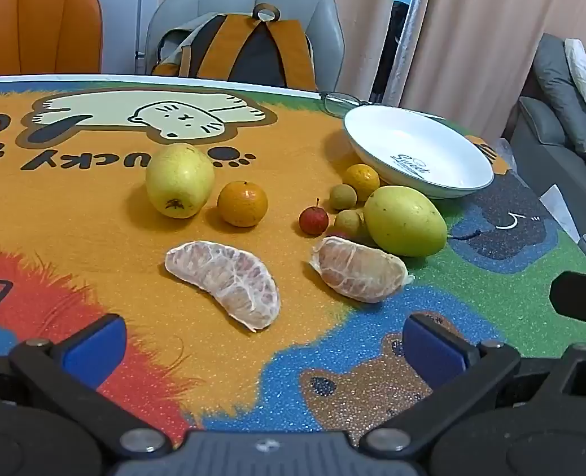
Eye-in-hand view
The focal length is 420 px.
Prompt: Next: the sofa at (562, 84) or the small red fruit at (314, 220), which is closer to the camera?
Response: Closer: the small red fruit

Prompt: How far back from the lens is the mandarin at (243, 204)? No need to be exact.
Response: That's 35cm.

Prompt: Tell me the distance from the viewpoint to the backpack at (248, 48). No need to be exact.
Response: It's 84cm away.

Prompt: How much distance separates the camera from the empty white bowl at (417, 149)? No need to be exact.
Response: The empty white bowl at (417, 149) sits about 56cm away.

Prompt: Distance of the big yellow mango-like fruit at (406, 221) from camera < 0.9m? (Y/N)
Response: Y

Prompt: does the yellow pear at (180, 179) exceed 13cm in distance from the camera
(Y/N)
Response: Y

